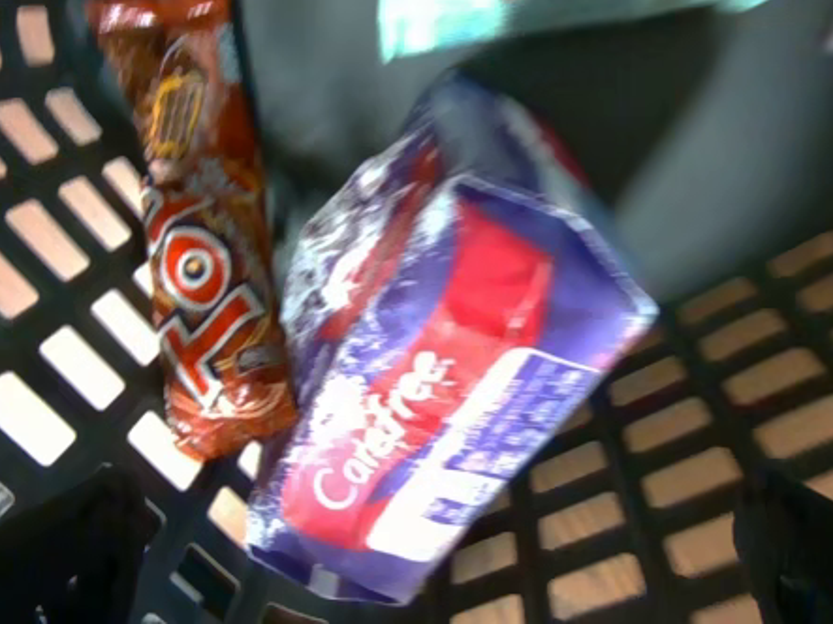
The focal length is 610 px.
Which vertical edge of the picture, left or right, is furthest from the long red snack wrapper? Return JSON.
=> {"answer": "right"}
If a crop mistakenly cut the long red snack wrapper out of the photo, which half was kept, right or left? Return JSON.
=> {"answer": "right"}
